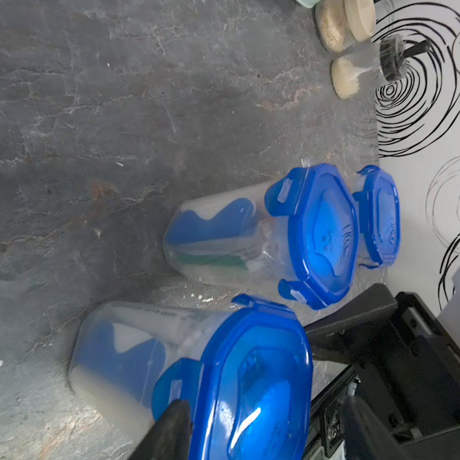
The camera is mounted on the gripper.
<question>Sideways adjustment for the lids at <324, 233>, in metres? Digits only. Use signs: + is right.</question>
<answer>0.037</answer>
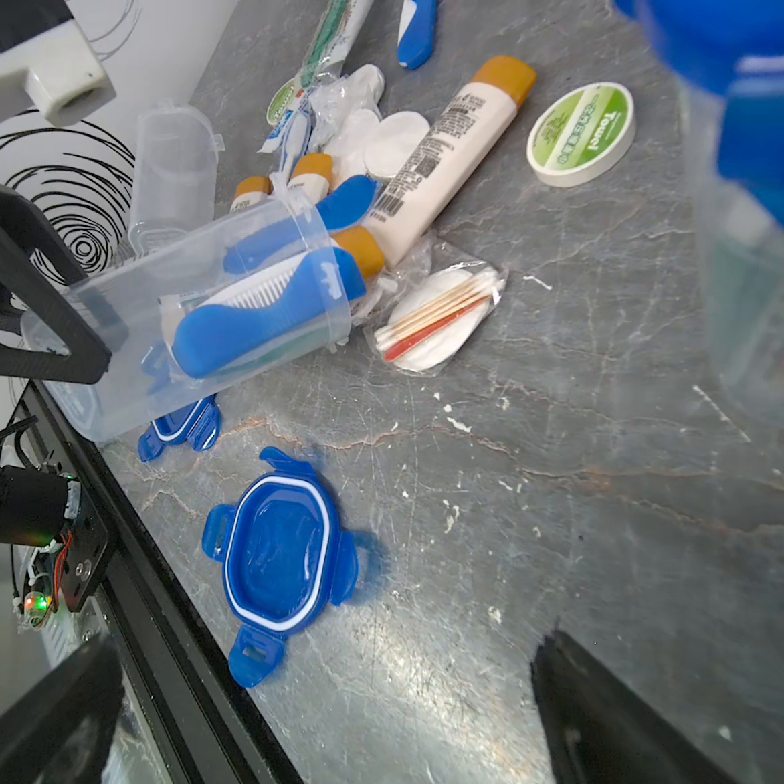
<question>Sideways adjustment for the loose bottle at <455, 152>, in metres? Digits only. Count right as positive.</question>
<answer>0.065</answer>
